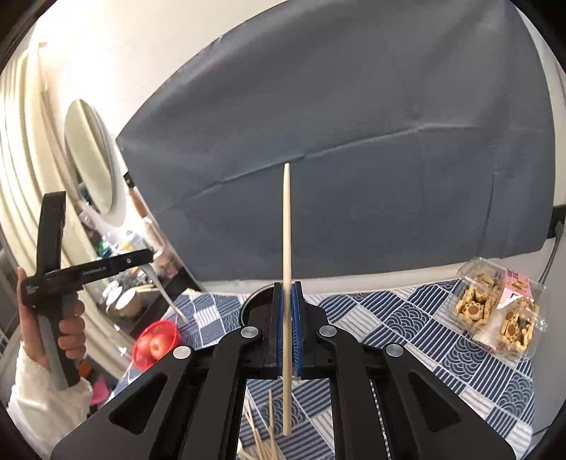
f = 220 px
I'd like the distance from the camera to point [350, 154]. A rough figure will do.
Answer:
34 centimeters
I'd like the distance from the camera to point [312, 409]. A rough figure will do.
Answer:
28 centimeters
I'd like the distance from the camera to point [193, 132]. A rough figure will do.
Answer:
42 centimeters
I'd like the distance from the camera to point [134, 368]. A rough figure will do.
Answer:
45 centimeters
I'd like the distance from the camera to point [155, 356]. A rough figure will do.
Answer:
42 centimeters
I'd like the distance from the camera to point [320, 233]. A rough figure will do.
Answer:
46 centimeters
